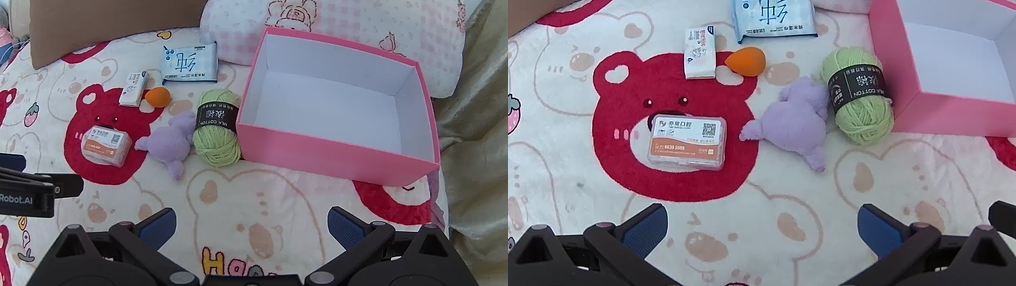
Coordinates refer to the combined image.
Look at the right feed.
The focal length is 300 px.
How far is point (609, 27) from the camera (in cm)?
42.0
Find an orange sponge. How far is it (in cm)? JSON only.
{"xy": [746, 61], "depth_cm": 37.8}
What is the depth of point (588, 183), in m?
0.34
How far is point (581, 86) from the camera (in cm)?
38.9
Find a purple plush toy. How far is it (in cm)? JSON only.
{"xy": [797, 126], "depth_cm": 33.8}
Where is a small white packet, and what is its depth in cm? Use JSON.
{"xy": [700, 53], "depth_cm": 38.6}
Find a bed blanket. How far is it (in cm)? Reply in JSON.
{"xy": [557, 170], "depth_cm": 34.1}
